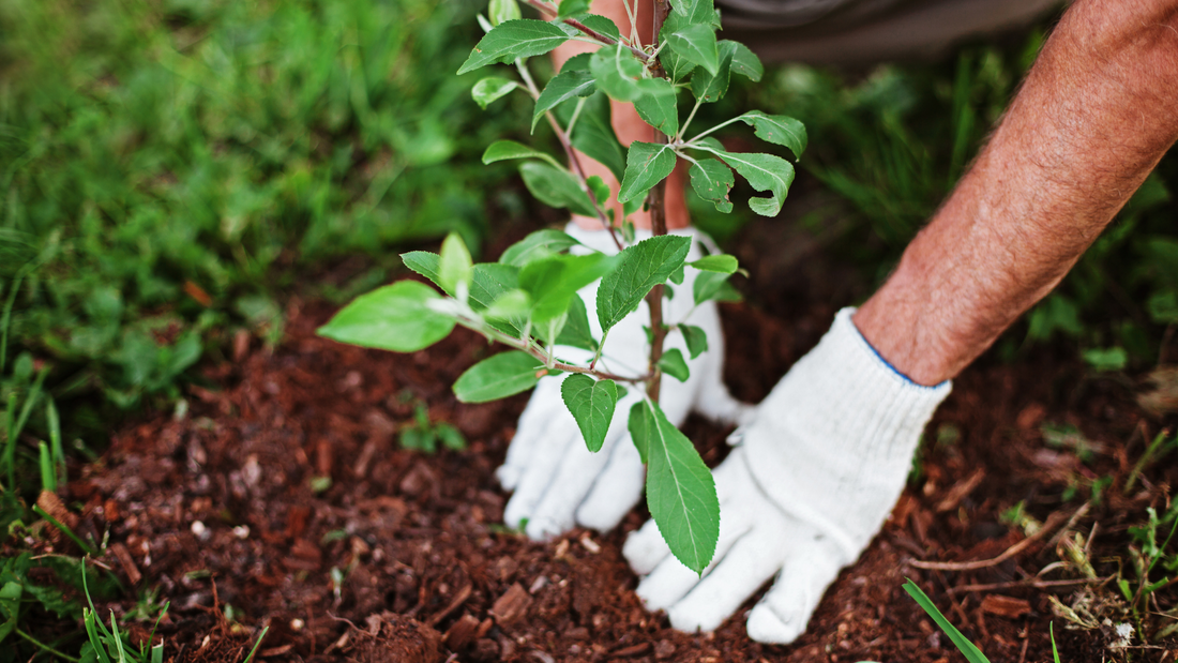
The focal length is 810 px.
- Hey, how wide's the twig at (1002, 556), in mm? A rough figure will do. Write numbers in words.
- Five millimetres
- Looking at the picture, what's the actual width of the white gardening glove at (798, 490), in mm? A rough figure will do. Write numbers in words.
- One hundred five millimetres
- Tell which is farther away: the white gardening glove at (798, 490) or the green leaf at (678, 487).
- The white gardening glove
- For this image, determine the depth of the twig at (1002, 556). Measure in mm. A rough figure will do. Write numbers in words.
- Four hundred ninety-nine millimetres
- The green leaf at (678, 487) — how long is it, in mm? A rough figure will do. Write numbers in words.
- Eighty-three millimetres
